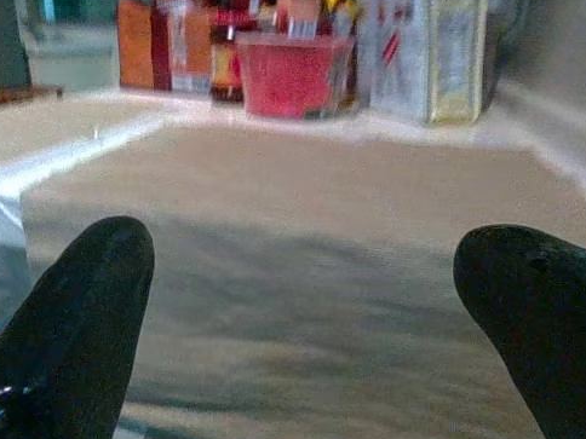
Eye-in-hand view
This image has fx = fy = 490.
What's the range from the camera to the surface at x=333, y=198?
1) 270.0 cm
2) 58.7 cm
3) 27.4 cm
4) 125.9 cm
3) 27.4 cm

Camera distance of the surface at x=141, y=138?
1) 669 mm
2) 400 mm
2) 400 mm

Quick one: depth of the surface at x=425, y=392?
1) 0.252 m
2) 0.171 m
1) 0.252 m

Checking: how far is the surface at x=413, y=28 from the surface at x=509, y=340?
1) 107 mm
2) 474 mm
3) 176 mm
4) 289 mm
2) 474 mm

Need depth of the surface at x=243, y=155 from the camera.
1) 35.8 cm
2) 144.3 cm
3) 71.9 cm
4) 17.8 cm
1) 35.8 cm

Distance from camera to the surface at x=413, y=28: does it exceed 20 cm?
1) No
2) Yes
2) Yes

